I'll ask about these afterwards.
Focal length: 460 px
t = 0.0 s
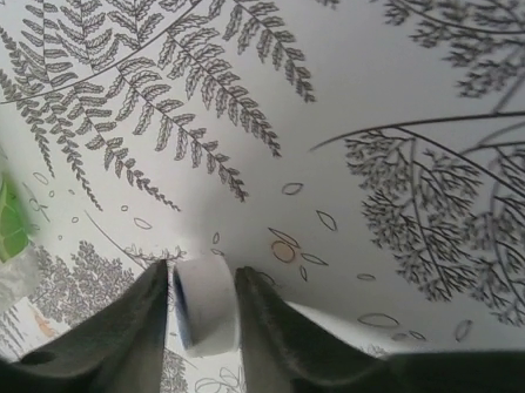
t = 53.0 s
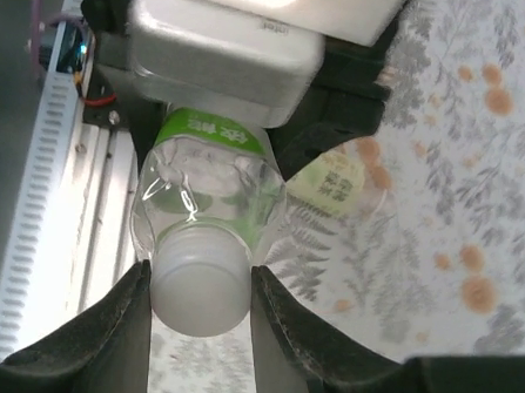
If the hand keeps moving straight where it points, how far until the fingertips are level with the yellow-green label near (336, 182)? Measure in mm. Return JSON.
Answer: {"result_mm": 250}
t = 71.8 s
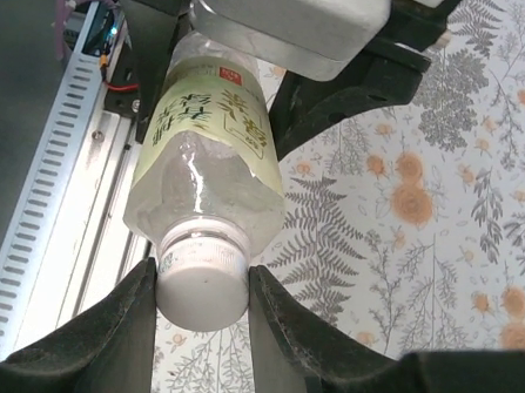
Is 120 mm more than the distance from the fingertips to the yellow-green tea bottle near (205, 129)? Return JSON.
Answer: {"result": true}
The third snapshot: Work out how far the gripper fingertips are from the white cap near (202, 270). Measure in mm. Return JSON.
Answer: {"result_mm": 13}
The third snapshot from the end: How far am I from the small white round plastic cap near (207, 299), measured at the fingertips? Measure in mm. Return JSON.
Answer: {"result_mm": 15}
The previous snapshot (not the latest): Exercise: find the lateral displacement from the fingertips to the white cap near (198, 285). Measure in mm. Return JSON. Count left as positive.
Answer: {"left_mm": 1}
